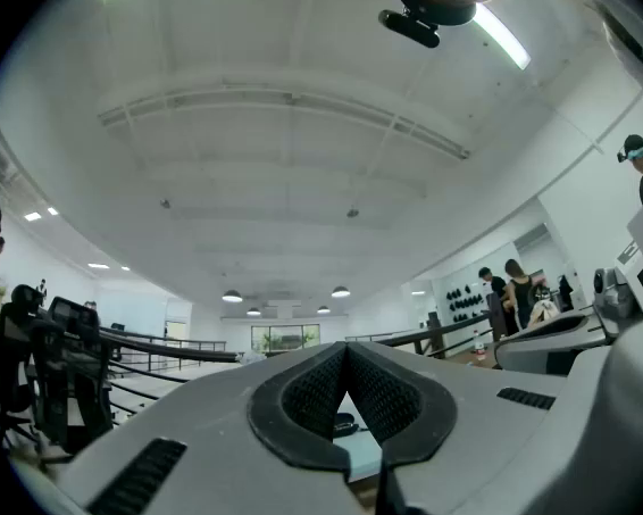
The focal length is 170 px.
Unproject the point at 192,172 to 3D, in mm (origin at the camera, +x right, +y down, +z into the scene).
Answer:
(-2292, -1476, 2506)

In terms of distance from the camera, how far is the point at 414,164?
252.2 cm

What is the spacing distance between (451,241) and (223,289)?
7259 millimetres

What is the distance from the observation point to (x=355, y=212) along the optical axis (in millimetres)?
2638

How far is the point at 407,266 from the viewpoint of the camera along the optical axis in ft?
12.196

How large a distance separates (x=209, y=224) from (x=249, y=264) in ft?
6.069

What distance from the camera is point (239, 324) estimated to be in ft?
21.411

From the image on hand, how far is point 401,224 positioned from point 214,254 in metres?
5.194

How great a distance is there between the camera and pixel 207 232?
12.843 feet

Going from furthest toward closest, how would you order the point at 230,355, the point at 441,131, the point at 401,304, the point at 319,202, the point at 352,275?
the point at 352,275 > the point at 401,304 > the point at 319,202 > the point at 441,131 > the point at 230,355

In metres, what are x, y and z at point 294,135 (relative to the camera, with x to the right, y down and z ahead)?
(-0.420, -1.752, 2.183)

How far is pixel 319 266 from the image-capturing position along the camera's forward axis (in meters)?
5.736

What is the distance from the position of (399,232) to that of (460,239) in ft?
5.642

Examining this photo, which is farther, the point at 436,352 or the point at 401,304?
the point at 401,304

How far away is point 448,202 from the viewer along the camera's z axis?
252.9 cm

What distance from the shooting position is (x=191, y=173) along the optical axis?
2.522 m

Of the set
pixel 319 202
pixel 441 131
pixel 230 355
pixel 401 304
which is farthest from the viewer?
pixel 401 304

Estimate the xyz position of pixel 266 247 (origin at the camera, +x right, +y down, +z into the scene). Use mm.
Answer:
(-1522, -281, 4670)

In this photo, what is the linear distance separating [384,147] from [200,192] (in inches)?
134.70

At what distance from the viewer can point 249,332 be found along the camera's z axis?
6.409m

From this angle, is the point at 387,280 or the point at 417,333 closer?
the point at 417,333

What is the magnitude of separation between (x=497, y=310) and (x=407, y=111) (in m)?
2.942

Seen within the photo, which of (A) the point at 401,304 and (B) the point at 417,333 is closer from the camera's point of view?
(B) the point at 417,333
